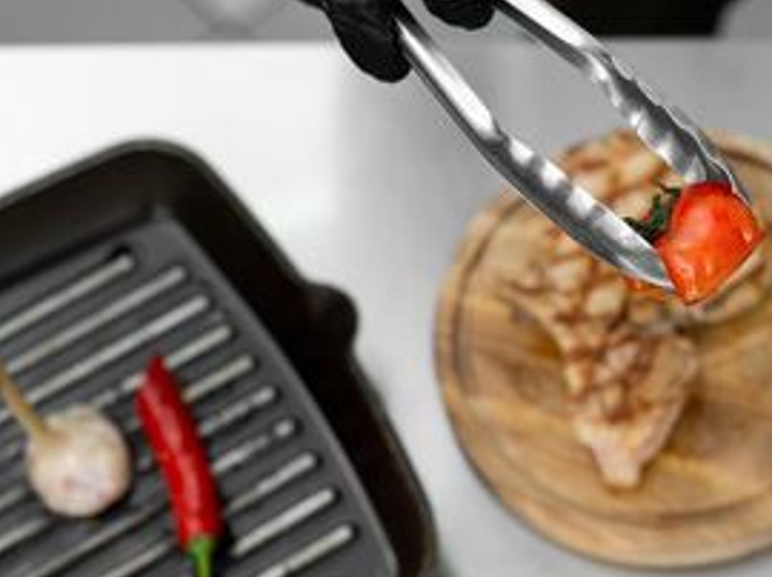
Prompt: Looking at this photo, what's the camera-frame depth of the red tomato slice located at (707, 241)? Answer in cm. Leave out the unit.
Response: 117

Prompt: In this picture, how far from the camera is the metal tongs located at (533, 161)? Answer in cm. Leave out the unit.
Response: 115

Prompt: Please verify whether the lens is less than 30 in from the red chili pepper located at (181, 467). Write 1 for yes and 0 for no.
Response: 0

